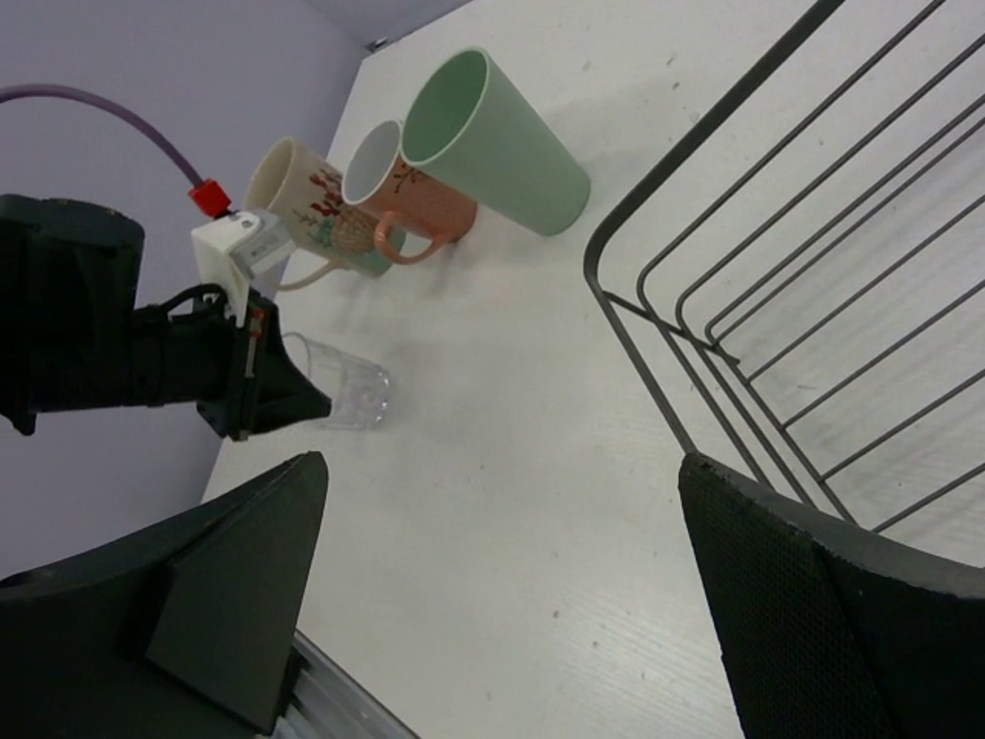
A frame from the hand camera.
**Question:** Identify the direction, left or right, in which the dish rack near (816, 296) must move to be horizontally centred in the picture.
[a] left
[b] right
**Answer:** a

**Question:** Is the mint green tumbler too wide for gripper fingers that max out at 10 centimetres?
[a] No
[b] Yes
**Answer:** a

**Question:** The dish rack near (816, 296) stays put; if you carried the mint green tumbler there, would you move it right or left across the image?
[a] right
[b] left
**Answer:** a

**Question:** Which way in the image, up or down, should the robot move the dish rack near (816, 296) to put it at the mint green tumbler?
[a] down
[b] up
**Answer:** b

